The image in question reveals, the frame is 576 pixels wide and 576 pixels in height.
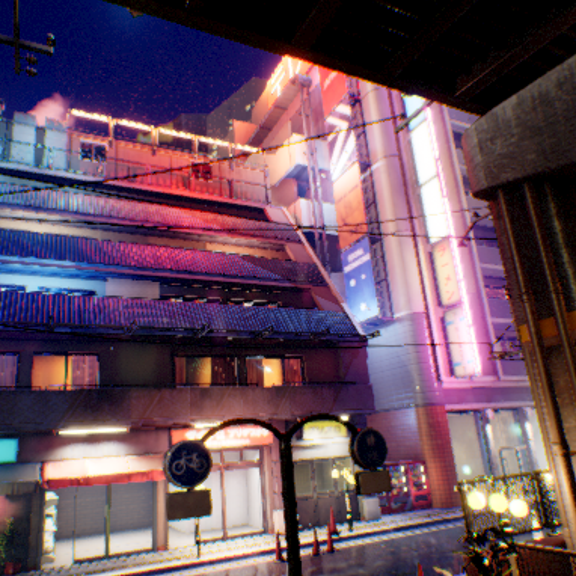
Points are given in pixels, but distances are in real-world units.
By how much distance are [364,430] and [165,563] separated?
11.1 meters

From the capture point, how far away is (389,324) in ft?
83.6

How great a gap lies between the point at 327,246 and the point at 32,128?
17990 mm

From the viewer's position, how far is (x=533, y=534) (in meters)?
16.3

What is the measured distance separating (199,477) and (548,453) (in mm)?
7086

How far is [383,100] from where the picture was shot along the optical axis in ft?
92.9

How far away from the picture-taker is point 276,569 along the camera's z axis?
13833 mm

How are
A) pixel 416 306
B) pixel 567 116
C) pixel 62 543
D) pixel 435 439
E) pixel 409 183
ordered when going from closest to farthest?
pixel 567 116, pixel 62 543, pixel 435 439, pixel 416 306, pixel 409 183

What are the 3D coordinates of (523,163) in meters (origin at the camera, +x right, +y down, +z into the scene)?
(4.27, -2.27, 9.03)

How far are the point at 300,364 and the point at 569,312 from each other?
531 inches

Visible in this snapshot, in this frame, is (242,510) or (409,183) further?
(409,183)

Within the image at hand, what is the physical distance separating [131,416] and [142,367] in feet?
7.81

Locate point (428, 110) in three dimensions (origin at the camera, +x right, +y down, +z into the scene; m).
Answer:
(7.69, -9.76, 27.07)

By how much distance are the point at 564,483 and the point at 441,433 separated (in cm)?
1517

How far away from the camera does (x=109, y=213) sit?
22130mm

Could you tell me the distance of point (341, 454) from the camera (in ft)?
65.5

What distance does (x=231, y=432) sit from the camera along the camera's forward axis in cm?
1822

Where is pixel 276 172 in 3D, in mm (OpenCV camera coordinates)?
(-824, -7785, 32577)

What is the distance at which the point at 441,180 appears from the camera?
25616 millimetres

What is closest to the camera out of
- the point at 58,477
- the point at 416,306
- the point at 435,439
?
the point at 58,477

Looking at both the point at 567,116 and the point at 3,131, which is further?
the point at 3,131

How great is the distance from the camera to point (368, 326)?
26757mm

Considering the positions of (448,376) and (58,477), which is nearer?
(58,477)
